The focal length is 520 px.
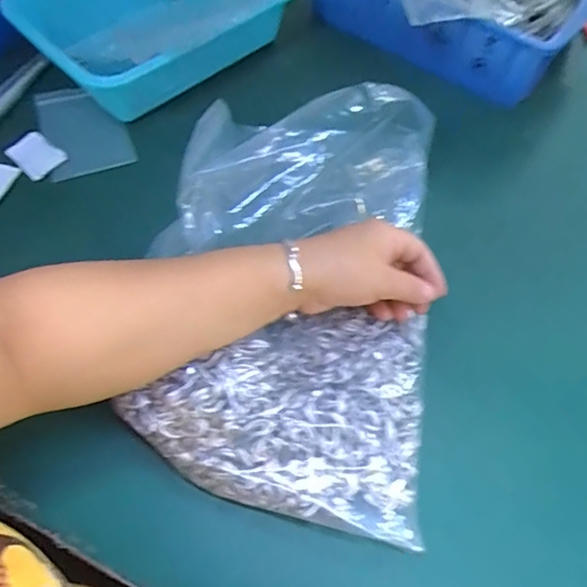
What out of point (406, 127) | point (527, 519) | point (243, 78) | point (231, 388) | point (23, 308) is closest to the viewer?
point (23, 308)

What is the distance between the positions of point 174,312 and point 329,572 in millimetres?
338

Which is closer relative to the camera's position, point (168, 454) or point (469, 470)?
point (168, 454)

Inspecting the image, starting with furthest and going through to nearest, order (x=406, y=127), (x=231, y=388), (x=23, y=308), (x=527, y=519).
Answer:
(x=527, y=519)
(x=406, y=127)
(x=231, y=388)
(x=23, y=308)

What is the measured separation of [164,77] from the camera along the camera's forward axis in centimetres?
52.3

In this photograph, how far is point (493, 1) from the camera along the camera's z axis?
50.2 centimetres

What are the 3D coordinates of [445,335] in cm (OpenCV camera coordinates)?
(13.8, 3.8, 47.1)

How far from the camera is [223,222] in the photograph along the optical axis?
36.8 centimetres

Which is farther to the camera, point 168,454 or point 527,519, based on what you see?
point 527,519

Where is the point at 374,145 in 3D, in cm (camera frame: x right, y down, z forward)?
(6.4, -11.8, 41.3)

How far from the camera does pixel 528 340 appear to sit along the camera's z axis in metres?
0.478

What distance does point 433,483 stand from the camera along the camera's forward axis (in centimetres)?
50.7

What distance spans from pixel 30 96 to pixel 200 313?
16.71 inches

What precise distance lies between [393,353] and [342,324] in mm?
45

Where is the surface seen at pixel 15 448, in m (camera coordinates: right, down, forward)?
(-0.197, 0.110, 0.369)

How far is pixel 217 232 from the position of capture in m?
0.363

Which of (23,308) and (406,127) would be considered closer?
(23,308)

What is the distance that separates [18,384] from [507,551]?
45.2 centimetres

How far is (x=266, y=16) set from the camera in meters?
0.554

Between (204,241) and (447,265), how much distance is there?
215 millimetres

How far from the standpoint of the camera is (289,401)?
0.361 m

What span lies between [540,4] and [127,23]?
1.366 ft

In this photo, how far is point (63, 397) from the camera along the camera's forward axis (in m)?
0.329
